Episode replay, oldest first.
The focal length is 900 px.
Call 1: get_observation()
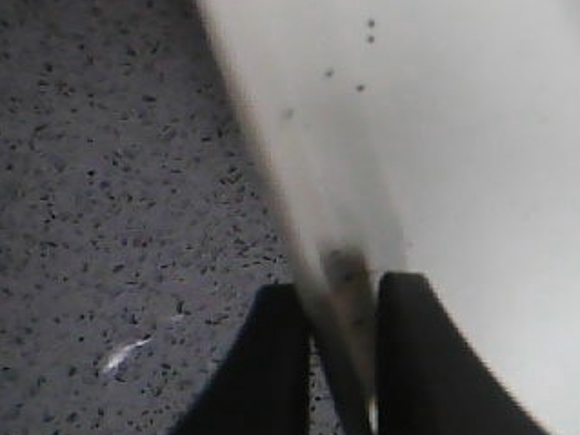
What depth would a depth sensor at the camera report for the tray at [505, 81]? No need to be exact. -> About 13 cm
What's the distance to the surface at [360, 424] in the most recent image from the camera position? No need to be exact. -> About 13 cm
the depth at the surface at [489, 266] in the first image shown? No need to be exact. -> About 14 cm
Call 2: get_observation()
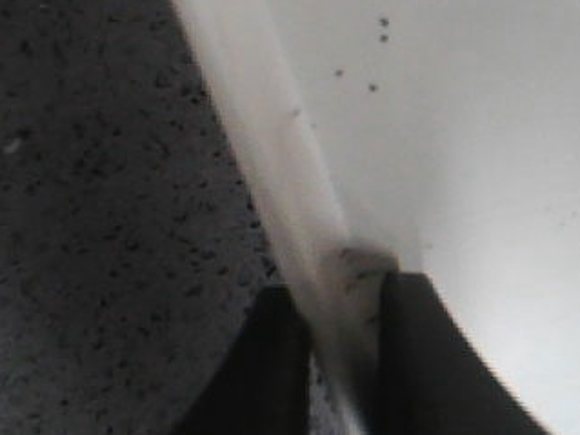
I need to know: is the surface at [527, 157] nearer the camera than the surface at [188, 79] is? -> Yes
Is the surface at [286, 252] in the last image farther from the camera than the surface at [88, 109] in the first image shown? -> No
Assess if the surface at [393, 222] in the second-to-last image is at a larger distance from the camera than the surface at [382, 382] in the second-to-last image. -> Yes
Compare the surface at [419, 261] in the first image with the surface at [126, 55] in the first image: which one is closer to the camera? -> The surface at [419, 261] in the first image
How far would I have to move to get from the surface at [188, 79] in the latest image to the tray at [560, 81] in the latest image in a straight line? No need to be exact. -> About 8 cm
